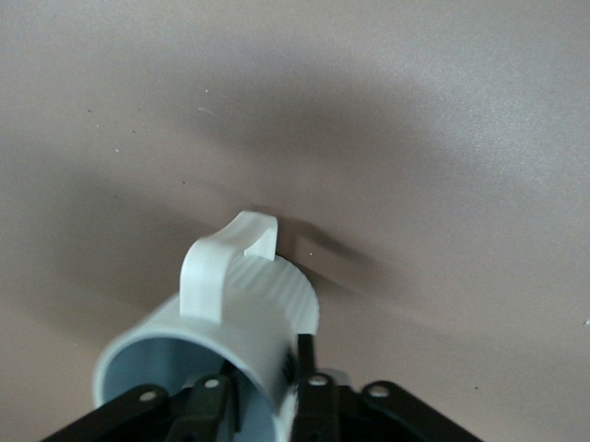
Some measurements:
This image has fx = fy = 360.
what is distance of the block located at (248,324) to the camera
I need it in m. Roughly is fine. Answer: no block in view
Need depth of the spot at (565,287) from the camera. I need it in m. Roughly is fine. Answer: roughly 0.18 meters
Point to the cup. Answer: (230,313)
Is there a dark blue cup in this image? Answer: no
